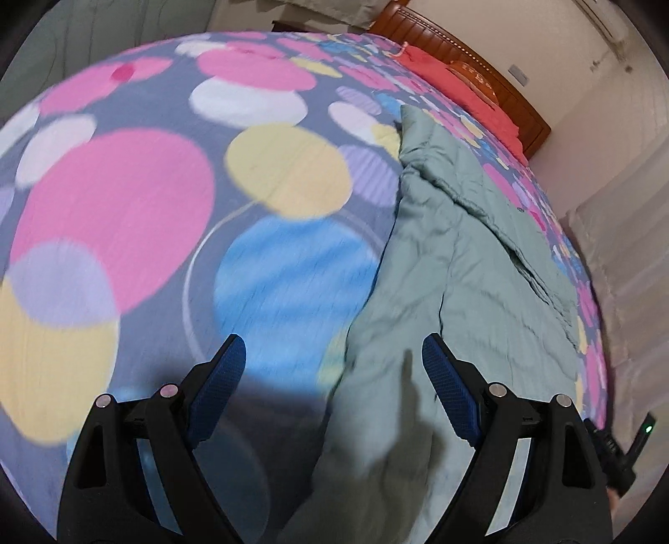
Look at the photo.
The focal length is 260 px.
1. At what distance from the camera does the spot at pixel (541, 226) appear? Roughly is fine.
554 mm
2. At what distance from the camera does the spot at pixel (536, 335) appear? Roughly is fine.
223 mm
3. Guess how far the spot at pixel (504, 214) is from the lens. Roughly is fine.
292 mm
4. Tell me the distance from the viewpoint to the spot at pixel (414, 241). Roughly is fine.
180 mm
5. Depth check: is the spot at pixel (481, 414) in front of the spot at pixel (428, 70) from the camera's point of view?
yep
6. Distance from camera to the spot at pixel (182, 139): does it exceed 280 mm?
nope
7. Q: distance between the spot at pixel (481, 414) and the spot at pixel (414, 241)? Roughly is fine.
137 mm
